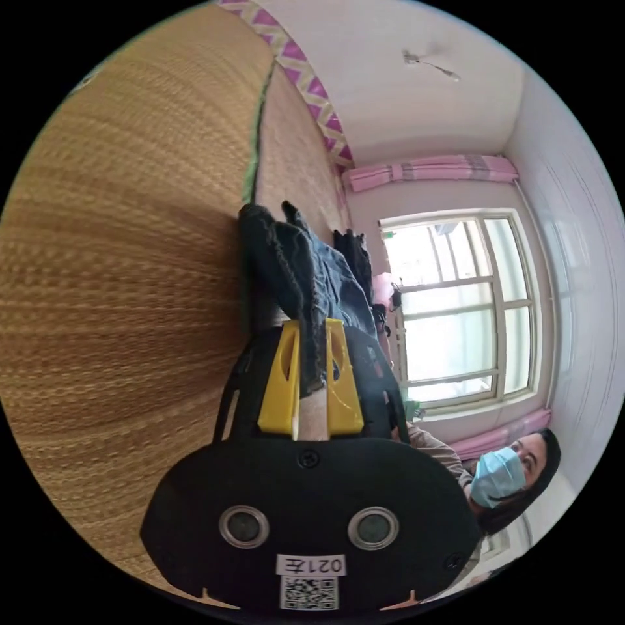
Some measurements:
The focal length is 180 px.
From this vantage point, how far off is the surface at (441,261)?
approximately 170.3 centimetres
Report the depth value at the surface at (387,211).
approximately 172.3 centimetres
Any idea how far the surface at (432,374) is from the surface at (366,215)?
approximately 193.0 centimetres
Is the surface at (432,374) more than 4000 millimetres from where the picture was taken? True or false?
false
